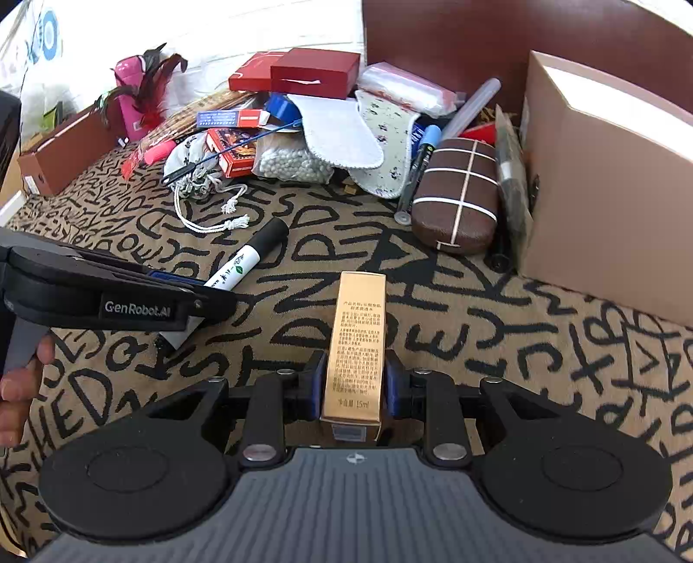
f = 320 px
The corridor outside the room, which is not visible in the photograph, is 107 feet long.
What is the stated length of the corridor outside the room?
The corridor is stated to be 107 feet long.

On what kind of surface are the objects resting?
A letter-patterned brown cloth

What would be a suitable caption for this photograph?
Robotic gripper amid assorted household items

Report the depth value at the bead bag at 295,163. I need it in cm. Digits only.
27.4

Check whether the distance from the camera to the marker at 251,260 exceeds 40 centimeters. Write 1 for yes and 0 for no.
0

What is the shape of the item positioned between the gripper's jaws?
A rectangular box

